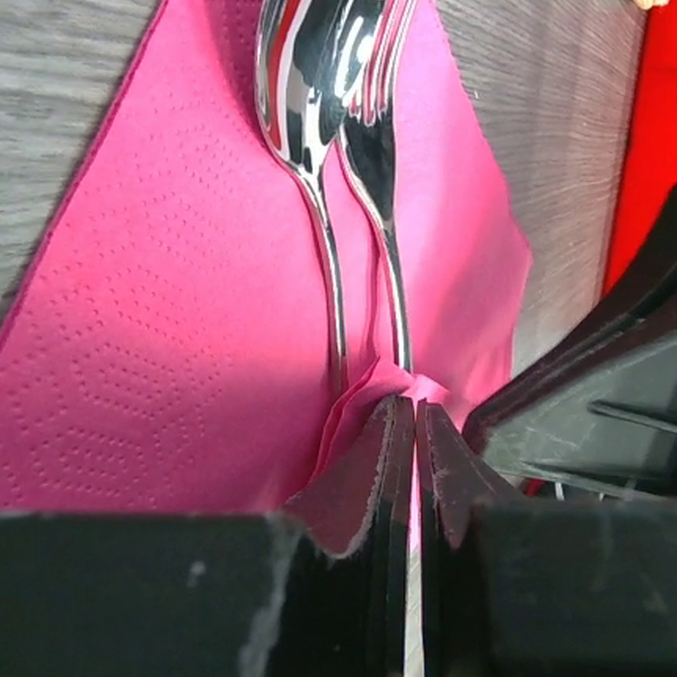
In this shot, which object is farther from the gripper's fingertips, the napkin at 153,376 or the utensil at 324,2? utensil
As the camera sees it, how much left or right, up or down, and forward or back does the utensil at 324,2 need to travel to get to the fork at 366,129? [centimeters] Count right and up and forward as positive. 0.4, -1.0, 3.2
